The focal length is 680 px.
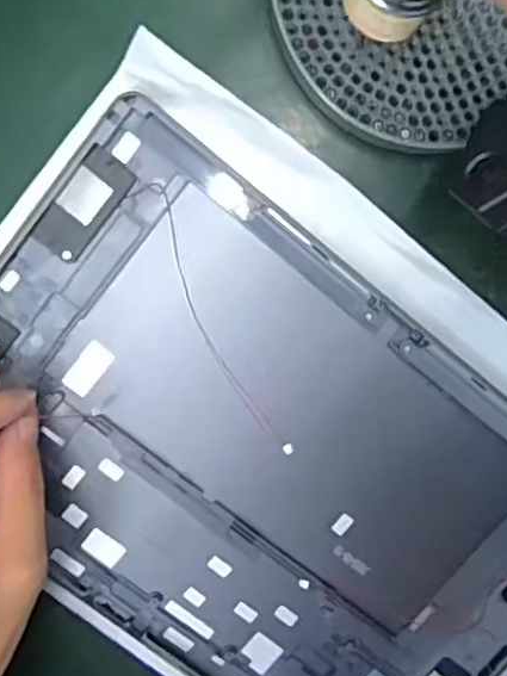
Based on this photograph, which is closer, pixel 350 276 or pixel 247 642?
pixel 350 276

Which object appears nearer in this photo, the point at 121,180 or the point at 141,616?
the point at 121,180

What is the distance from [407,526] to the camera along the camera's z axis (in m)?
0.27

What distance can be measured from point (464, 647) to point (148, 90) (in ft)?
0.82

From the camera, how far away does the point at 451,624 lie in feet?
0.90

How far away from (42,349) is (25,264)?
0.03 metres

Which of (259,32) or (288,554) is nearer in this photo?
(259,32)

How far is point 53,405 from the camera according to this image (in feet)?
0.86

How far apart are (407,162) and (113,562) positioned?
19.2cm

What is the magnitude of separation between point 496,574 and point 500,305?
0.11 meters

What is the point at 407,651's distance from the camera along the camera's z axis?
27.8cm

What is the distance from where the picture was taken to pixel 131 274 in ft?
0.84

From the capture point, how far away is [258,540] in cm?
27.1

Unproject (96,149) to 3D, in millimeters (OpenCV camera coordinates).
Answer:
(-55, -66, 243)

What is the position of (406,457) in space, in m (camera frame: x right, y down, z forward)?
(0.061, 0.048, 0.270)

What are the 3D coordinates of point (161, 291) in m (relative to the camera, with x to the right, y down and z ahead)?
(-0.034, -0.017, 0.259)

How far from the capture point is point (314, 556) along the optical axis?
271 mm

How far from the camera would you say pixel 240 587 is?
10.83 inches

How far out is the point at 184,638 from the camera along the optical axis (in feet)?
0.91

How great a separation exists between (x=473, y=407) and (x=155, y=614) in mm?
152

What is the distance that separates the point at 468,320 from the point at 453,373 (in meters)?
0.02
